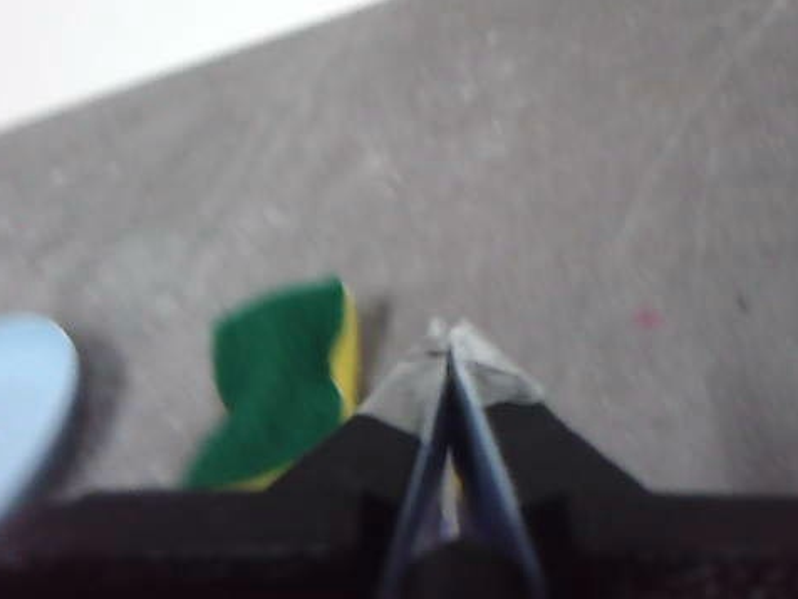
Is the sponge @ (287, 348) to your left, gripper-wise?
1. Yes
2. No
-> 1.
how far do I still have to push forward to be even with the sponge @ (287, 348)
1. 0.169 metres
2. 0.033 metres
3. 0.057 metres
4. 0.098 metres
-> 1.
